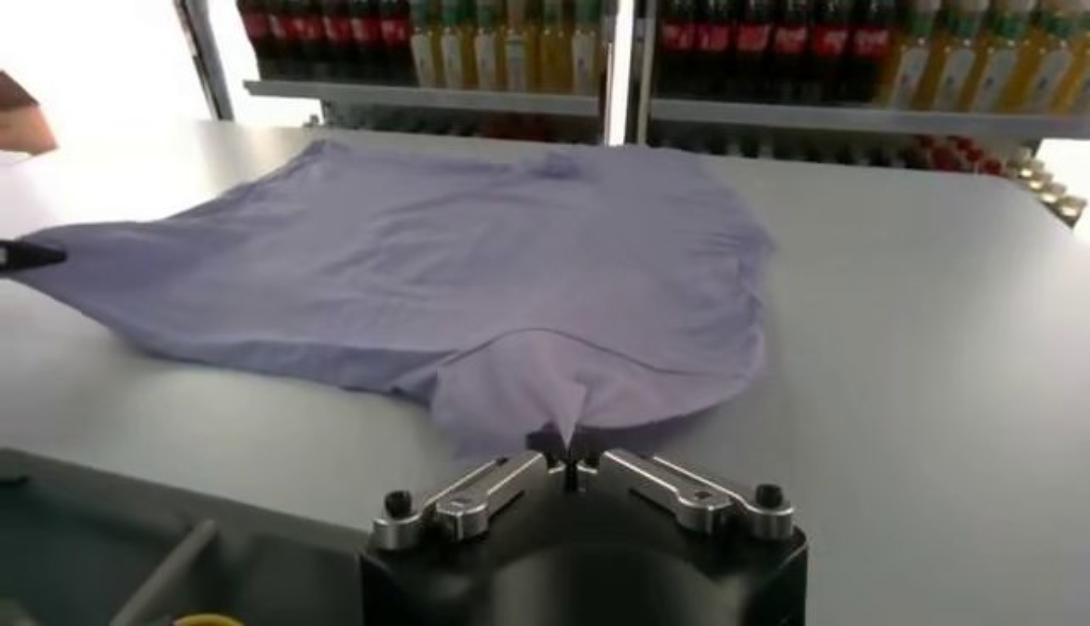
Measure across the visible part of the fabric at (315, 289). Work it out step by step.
True span ≈ 54.7 cm
Edge pixels: (24, 283), (758, 299)
Span in pixels = √((758 - 24)² + (299 - 283)²) = 734 px
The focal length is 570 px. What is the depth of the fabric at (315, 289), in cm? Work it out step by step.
Depth = focal length · true span / span in pixels = 570 · 54.7 / 734 = 42.5 cm
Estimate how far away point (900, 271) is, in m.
0.484
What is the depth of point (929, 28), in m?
1.017
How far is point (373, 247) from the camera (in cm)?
51.5
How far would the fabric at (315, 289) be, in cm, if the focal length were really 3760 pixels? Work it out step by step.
Depth = focal length · true span / span in pixels = 3760 · 54.7 / 734 = 280.2 cm
